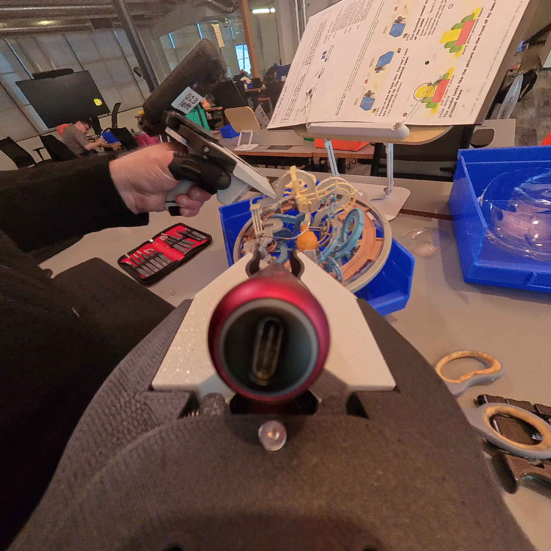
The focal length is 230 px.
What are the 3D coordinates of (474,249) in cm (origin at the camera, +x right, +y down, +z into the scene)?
(27.0, -3.5, 31.4)

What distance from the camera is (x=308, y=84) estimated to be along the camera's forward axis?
0.53m

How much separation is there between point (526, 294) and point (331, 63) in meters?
0.56

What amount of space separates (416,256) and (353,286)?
240mm

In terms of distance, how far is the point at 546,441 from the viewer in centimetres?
19.2

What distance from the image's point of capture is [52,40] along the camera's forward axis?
496.8 centimetres

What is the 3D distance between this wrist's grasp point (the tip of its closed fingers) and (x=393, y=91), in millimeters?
454

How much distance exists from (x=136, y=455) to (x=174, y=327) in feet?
0.13

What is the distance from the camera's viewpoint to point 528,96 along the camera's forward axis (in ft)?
13.03

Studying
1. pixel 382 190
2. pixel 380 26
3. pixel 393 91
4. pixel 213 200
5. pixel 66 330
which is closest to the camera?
pixel 66 330

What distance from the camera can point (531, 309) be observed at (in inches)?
12.02

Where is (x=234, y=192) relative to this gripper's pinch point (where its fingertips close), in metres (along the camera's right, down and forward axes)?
(-0.054, -0.095, 0.153)

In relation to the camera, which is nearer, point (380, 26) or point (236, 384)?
point (236, 384)

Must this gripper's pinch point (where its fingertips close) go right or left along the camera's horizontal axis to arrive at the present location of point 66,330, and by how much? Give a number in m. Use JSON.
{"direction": "left", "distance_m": 0.189}

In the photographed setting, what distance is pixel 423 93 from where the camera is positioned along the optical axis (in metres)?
0.38

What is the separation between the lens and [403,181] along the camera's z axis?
2.015 feet

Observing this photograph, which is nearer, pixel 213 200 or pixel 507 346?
pixel 507 346

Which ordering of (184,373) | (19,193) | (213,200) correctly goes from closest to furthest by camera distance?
(184,373) → (19,193) → (213,200)

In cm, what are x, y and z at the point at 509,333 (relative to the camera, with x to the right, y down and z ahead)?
(29.2, 7.2, 28.8)

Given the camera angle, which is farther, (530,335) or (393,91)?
(393,91)

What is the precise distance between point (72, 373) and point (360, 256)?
0.981ft

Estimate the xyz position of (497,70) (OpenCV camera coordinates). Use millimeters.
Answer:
(318, -294, 331)

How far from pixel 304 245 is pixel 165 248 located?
43.1 centimetres

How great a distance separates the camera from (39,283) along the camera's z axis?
0.22m

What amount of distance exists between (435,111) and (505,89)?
4.52m

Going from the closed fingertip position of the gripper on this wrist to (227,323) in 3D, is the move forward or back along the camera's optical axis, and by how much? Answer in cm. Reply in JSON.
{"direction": "back", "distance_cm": 10.3}

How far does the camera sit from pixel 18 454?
157 mm
